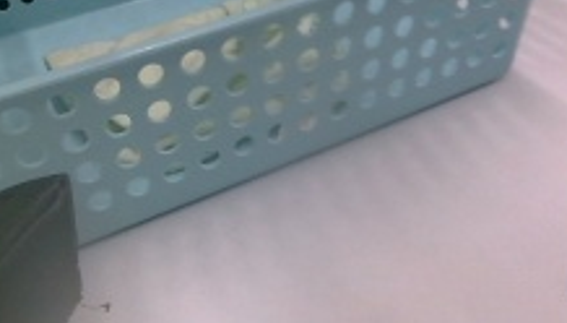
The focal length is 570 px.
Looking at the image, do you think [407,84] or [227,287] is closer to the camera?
[227,287]

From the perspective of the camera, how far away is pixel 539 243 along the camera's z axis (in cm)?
21.7

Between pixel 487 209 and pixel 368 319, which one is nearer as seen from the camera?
pixel 368 319

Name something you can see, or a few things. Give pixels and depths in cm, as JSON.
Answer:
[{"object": "basket", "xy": [248, 97], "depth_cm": 21.0}]

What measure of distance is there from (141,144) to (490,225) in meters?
0.14

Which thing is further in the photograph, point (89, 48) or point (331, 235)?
point (89, 48)

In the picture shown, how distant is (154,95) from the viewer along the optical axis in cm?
18.9

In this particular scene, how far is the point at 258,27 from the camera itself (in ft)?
0.63

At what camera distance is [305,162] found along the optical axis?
253 mm

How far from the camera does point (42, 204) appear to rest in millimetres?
82

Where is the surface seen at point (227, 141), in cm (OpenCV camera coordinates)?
(-2.2, -0.8, 22.0)

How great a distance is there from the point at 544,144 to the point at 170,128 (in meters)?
0.17

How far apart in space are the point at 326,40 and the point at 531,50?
15.3cm

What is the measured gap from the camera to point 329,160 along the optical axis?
255mm

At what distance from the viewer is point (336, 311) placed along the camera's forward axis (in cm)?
20.1

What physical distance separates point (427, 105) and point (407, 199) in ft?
0.19

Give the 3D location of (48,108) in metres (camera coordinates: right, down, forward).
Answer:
(-0.072, -0.016, 0.172)

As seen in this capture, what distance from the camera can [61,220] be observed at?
0.281 ft
